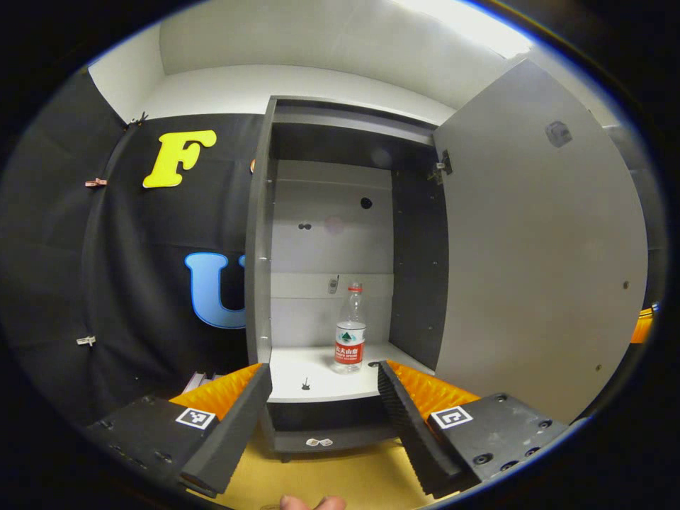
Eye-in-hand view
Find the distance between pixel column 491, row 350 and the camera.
Approximately 27.0 cm.
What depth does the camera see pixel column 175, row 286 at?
About 63.4 cm from the camera.
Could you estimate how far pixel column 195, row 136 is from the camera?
The camera is 67.1 cm from pixel column 195, row 136.
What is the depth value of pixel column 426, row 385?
I'd estimate 10.2 cm.
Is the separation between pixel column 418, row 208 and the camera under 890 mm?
yes
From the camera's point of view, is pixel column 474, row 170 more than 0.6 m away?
no
